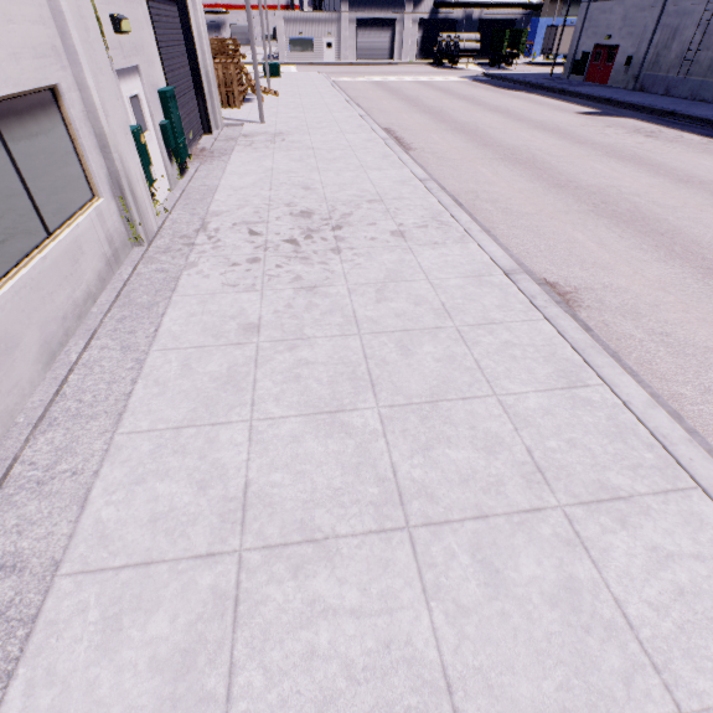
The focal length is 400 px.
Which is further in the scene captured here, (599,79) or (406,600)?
(599,79)

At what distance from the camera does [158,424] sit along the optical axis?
3.82m

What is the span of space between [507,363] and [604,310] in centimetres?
251

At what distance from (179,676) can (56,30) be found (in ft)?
24.2

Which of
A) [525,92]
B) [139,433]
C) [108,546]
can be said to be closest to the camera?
[108,546]

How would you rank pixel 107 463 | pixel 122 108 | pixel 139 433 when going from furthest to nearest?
pixel 122 108 → pixel 139 433 → pixel 107 463

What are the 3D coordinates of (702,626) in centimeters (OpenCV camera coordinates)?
(221, 172, 258)

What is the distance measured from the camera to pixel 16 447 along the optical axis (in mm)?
3710

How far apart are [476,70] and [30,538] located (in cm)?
5513

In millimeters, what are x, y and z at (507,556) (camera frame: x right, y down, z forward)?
(1094, 1441, 2907)

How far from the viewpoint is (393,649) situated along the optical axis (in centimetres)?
248

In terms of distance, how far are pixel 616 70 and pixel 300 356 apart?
120ft

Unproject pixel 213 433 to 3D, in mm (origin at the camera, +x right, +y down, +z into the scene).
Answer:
(-1341, 719, 3747)

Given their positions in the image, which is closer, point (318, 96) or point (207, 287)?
point (207, 287)

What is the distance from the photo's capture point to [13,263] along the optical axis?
4.24 meters

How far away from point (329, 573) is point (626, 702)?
185 cm

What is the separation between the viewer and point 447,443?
368cm

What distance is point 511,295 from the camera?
18.7 ft

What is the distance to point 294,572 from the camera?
281 centimetres

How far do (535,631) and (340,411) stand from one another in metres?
2.26

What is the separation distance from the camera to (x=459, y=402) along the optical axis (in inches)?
160

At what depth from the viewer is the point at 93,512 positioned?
10.3ft

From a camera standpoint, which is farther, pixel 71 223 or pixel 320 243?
pixel 320 243
